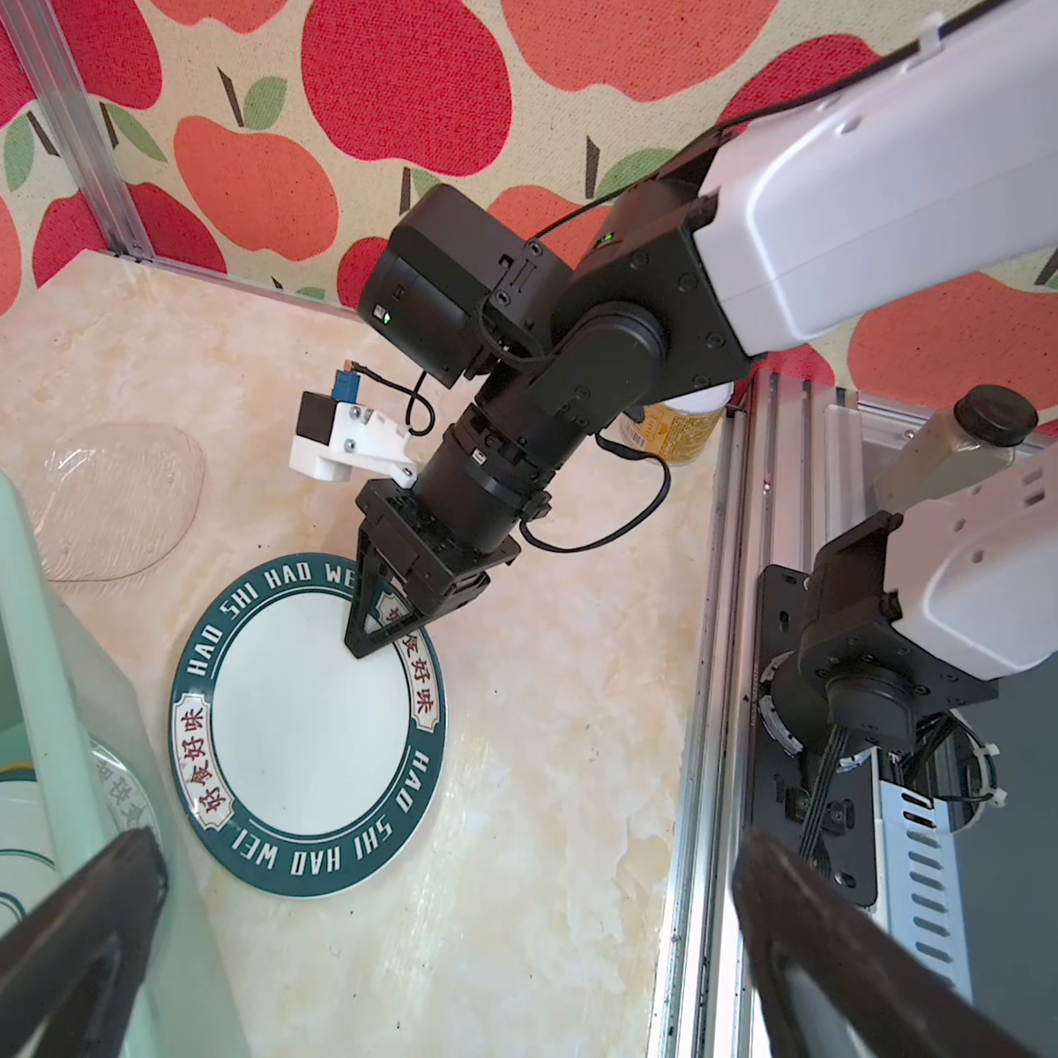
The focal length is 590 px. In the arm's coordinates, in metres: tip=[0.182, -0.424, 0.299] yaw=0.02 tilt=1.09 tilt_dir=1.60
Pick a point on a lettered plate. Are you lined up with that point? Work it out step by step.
Lettered plate: at (309, 724)
Spot straight below the gripper: (451, 943)
Gap right in the picture ≈ -0.091 m
Gap up in the picture ≈ 0.110 m
Picture right, in the arm's axes = (cos(yaw), sin(yaw)) = (cos(0.02), sin(0.02)) = (1.000, 0.020)
Picture up, in the arm's axes = (-sin(yaw), cos(yaw)) = (-0.020, 1.000)
Move = gap right * picture right + gap up * picture up = -0.091 * (1.000, 0.020) + 0.110 * (-0.020, 1.000) = (-0.093, 0.108) m
Goal = tip + move = (0.182, -0.424) + (-0.093, 0.108) = (0.089, -0.316) m
Length of the move = sqrt((-0.093)^2 + 0.108^2) = 0.143 m
Lined up (within 0.02 m)? 0.143 >= 0.02, so no
